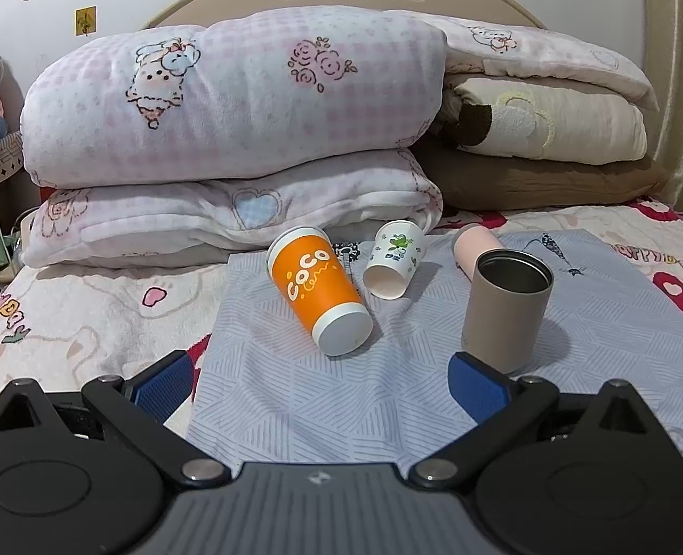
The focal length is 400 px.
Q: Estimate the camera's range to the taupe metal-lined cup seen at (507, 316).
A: About 313 millimetres from the camera.
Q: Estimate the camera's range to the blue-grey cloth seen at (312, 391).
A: About 353 millimetres from the camera.
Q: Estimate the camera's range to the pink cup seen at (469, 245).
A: About 475 millimetres from the camera.
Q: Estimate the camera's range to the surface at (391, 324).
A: About 414 millimetres from the camera.
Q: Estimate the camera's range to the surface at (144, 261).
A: About 534 millimetres from the camera.
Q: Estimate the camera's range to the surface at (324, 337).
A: About 366 millimetres from the camera.
